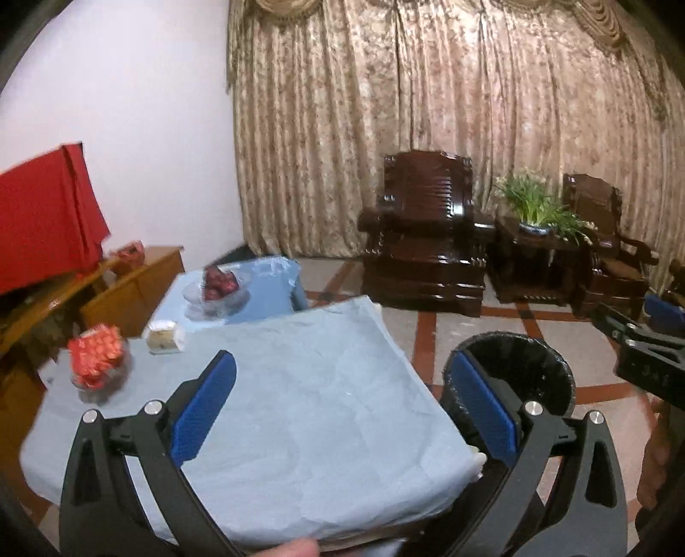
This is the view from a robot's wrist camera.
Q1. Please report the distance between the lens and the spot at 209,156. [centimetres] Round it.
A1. Roughly 207 centimetres.

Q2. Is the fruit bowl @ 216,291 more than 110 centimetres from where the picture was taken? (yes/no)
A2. No.

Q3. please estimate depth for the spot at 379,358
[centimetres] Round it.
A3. 62 centimetres.

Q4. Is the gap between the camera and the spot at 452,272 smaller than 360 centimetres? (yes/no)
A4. Yes.

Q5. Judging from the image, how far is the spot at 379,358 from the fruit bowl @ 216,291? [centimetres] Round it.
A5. Looks like 60 centimetres.

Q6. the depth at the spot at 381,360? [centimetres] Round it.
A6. The depth is 61 centimetres.

